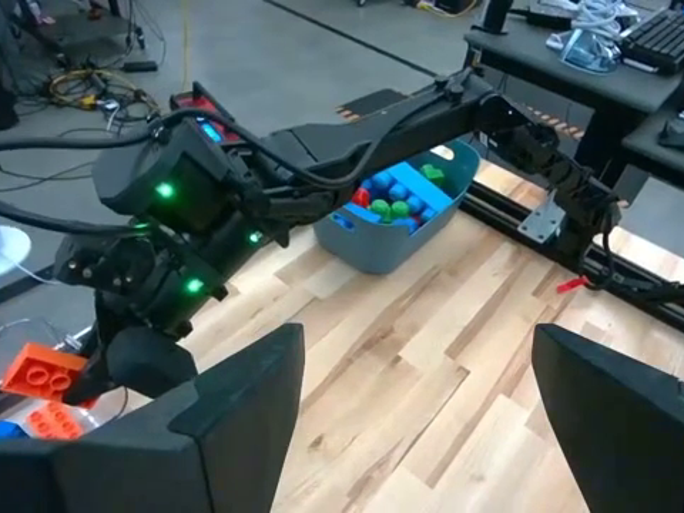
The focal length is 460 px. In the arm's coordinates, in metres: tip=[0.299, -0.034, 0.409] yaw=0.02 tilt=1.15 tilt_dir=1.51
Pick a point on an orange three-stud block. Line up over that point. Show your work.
Orange three-stud block: at (43, 371)
Spot straight below the gripper: below the image
Error right in the image: about -0.227 m
Error up in the image: about 0.126 m
Image right, in the arm's axes = (cos(yaw), sin(yaw)) = (cos(0.02), sin(0.02)) = (1.000, 0.020)
Image up, in the arm's axes = (-sin(yaw), cos(yaw)) = (-0.020, 1.000)
Move = error right * image right + error up * image up = -0.227 * (1.000, 0.020) + 0.126 * (-0.020, 1.000) = (-0.230, 0.121) m
Goal = tip + move = (0.299, -0.034) + (-0.230, 0.121) = (0.069, 0.087) m
Length of the move = sqrt((-0.230)^2 + 0.121^2) = 0.260 m
Lined up before moving (within 0.02 m)? 0.260 >= 0.02, so no
